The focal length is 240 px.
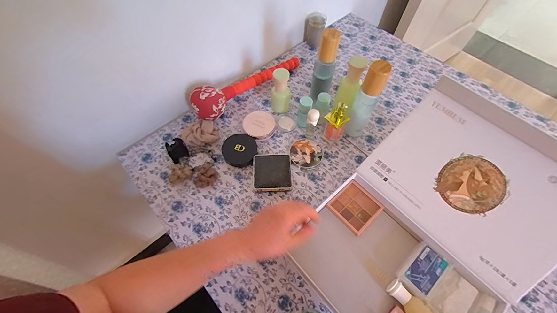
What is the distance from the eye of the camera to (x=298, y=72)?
640 mm

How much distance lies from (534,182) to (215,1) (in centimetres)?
61.9

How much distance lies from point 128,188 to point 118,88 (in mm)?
338

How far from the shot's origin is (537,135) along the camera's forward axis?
361mm

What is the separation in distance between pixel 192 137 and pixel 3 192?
381mm

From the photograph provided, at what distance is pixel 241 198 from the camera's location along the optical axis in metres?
0.46

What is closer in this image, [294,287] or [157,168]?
[294,287]

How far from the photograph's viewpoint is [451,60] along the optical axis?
1.56 meters

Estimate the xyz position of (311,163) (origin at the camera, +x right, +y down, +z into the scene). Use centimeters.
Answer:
(6.9, 1.5, 49.0)

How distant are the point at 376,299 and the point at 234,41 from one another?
59.6 cm

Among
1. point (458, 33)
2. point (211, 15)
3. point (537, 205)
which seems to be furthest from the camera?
point (458, 33)

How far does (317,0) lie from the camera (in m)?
0.65

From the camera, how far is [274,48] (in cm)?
64.7

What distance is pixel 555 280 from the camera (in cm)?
39.6

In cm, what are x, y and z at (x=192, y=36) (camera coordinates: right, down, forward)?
(-17.4, -24.4, 48.4)

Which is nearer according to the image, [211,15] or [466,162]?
[466,162]

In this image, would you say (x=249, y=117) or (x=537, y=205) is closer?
(x=537, y=205)

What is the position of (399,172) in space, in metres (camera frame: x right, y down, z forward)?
(0.214, 0.028, 0.420)

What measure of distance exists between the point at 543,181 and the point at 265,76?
1.767 ft

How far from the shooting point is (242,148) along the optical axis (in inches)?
19.50

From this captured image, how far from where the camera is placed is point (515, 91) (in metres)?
1.47

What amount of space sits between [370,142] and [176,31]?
44.9cm

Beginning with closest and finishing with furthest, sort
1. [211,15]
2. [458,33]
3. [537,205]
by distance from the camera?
1. [537,205]
2. [211,15]
3. [458,33]
